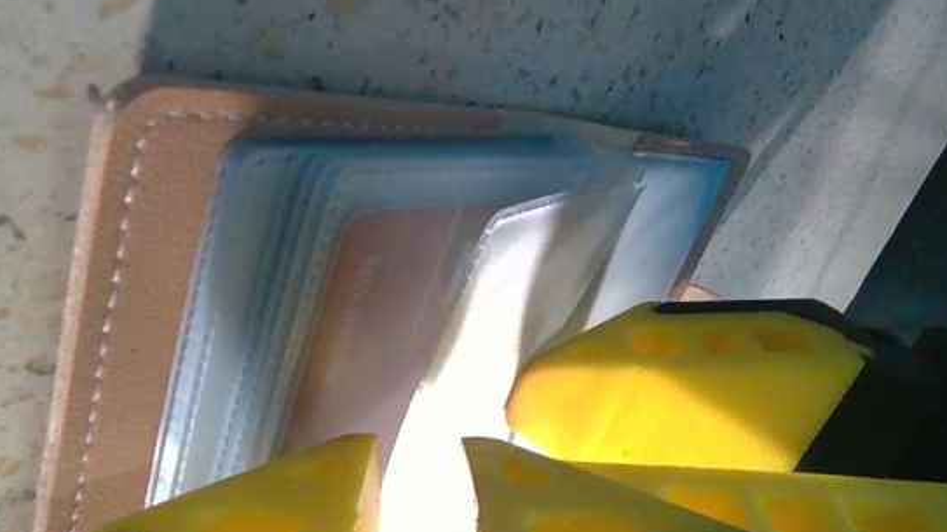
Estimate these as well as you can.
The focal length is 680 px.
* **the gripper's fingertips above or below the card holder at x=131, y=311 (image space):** Below
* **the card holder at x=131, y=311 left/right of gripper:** Left
